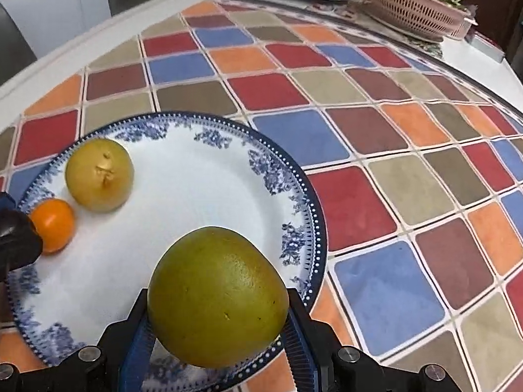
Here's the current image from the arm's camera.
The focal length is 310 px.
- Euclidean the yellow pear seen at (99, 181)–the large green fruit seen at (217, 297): 123 mm
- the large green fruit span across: 46 mm
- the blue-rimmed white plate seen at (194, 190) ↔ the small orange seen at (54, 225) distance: 98 mm
